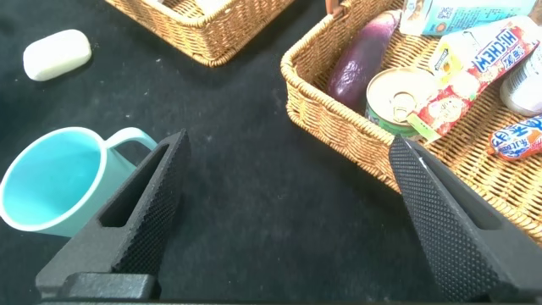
Sorting objects by depth in ascending order, with depth measured from the camera, which comes first, the white soap block at <59, 53> or the teal mug?
1: the white soap block 2: the teal mug
=> 2
If the teal mug were pushed a little toward the right edge of the frame, would it get farther from the centre?
1: yes 2: no
=> 2
Would the centre of the photo get closer to the teal mug if the teal mug were nudged slightly leftward?
1: no 2: yes
=> 1
